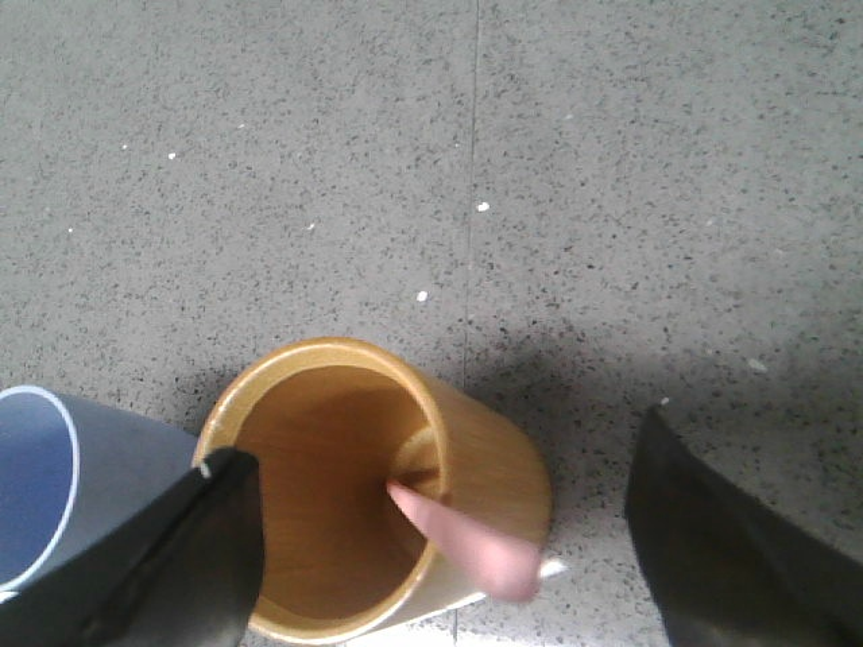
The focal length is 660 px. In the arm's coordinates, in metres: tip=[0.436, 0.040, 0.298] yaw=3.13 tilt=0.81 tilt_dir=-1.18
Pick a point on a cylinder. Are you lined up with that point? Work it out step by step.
Cylinder: at (486, 460)
Going straight down, the gripper lands at: (460, 493)
Gap right in the picture ≈ -0.019 m (as if seen from straight overhead; perspective puts the point's pixel right of the landing spot)
Gap up in the picture ≈ 0.016 m
Picture right, in the arm's axes = (cos(yaw), sin(yaw)) = (cos(3.13), sin(3.13)) = (-1.000, 0.012)
Picture up, in the arm's axes = (-sin(yaw), cos(yaw)) = (-0.012, -1.000)
Move = gap right × picture right + gap up × picture up = -0.019 × (-1.000, 0.012) + 0.016 × (-0.012, -1.000) = (0.019, -0.016) m
Target = tip + move = (0.436, 0.040) + (0.019, -0.016) = (0.455, 0.024) m
Length of the move = √(0.019² + (-0.016)²) = 0.025 m
Lined up (within 0.02 m)? 0.025 ≥ 0.02, so no
